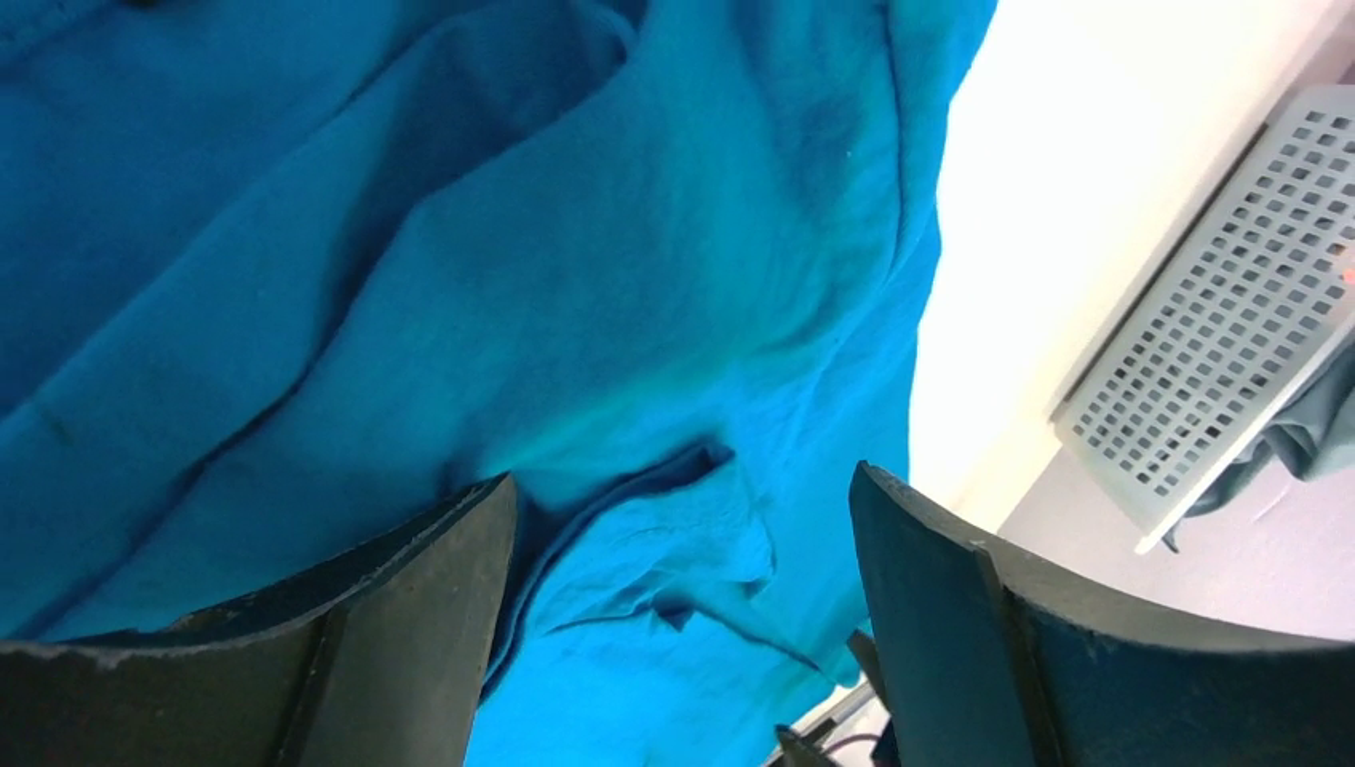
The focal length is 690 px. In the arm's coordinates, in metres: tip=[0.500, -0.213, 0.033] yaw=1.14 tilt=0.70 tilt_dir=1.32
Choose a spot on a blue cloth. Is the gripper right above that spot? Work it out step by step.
Blue cloth: at (435, 243)
Where the gripper would land: (633, 428)
Offset right in the picture ≈ -0.029 m
Offset up in the picture ≈ 0.056 m
Picture right, in the arm's axes = (cos(yaw), sin(yaw)) = (cos(1.14), sin(1.14)) = (0.418, 0.909)
Picture up, in the arm's axes = (-sin(yaw), cos(yaw)) = (-0.909, 0.418)
Move = offset right · picture right + offset up · picture up = -0.029 · (0.418, 0.909) + 0.056 · (-0.909, 0.418) = (-0.063, -0.003) m
Goal = tip + move = (0.500, -0.213) + (-0.063, -0.003) = (0.437, -0.216) m
Length of the move = √((-0.063)² + (-0.003)²) = 0.063 m
Lined up (within 0.02 m)? 0.063 ≥ 0.02, so no
